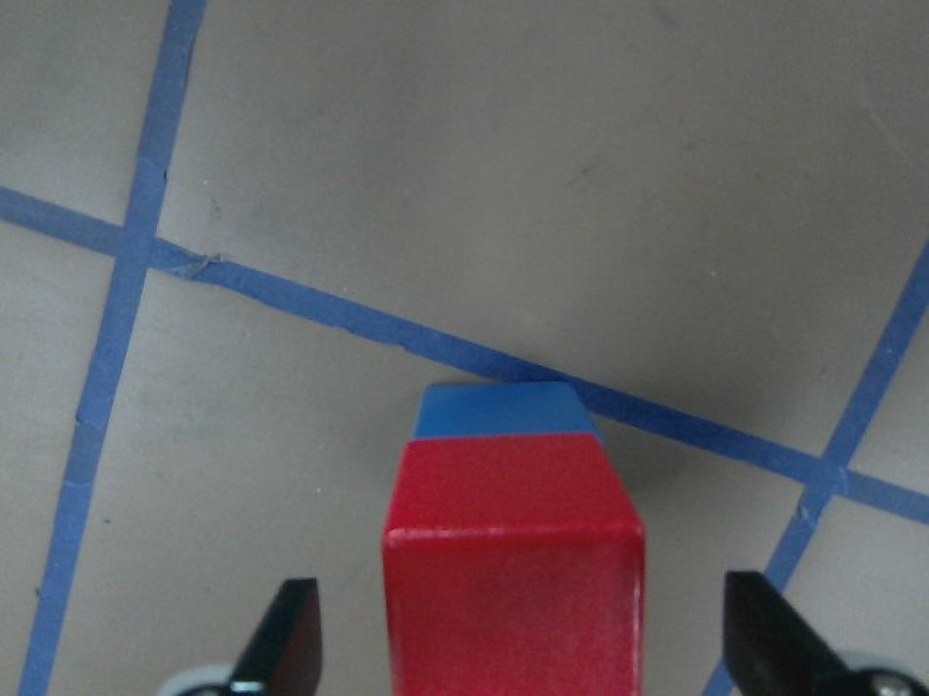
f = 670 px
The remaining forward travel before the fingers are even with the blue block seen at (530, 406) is 4 centimetres.
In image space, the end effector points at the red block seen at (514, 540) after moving up.
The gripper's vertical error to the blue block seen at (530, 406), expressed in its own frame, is 4 centimetres up.
